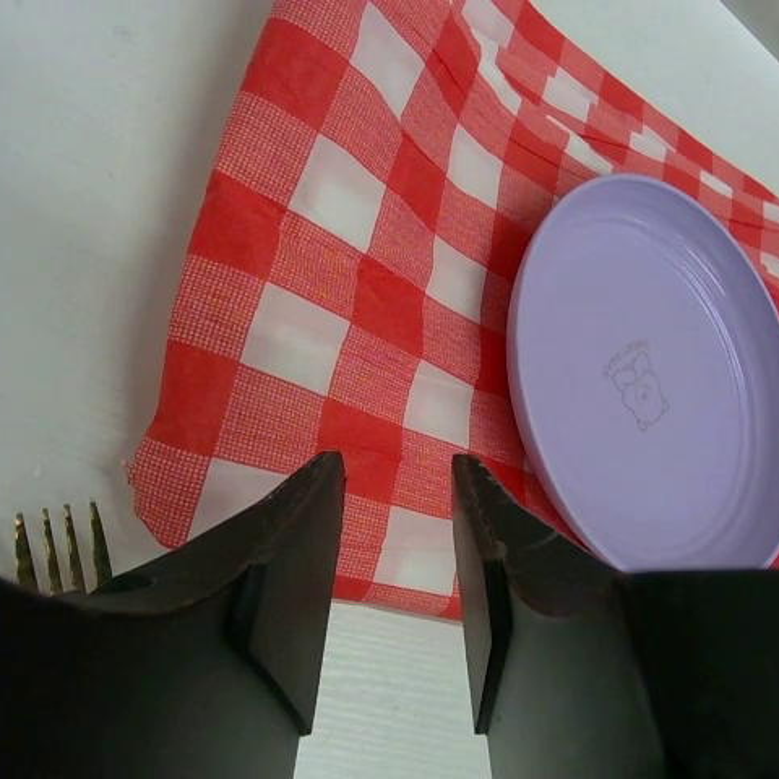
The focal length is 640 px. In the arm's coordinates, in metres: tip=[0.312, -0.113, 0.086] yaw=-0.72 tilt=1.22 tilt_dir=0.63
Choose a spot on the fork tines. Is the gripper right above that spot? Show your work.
Fork tines: at (77, 560)
Where the gripper would land: (295, 500)
Gap right in the image: about -0.063 m
Gap up in the image: about -0.021 m
Image right, in the arm's axes = (cos(yaw), sin(yaw)) = (cos(-0.72), sin(-0.72)) = (0.752, -0.659)
Image up, in the arm's axes = (-sin(yaw), cos(yaw)) = (0.659, 0.752)
Move = gap right * image right + gap up * image up = -0.063 * (0.752, -0.659) + (-0.021) * (0.659, 0.752) = (-0.061, 0.026) m
New position = tip + move = (0.312, -0.113) + (-0.061, 0.026) = (0.251, -0.087) m
Distance to move = sqrt((-0.061)^2 + 0.026^2) = 0.066 m
Lined up (within 0.02 m)? 0.066 >= 0.02, so no
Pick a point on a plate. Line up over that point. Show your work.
Plate: at (654, 374)
Where the gripper would land: (295, 500)
Gap right in the image: about 0.180 m
Gap up in the image: about 0.071 m
Image right, in the arm's axes = (cos(yaw), sin(yaw)) = (cos(-0.72), sin(-0.72)) = (0.752, -0.659)
Image up, in the arm's axes = (-sin(yaw), cos(yaw)) = (0.659, 0.752)
Move = gap right * image right + gap up * image up = 0.180 * (0.752, -0.659) + 0.071 * (0.659, 0.752) = (0.182, -0.065) m
New position = tip + move = (0.312, -0.113) + (0.182, -0.065) = (0.494, -0.178) m
Distance to move = sqrt(0.182^2 + (-0.065)^2) = 0.193 m
Lined up before moving (within 0.02 m)? 0.193 >= 0.02, so no
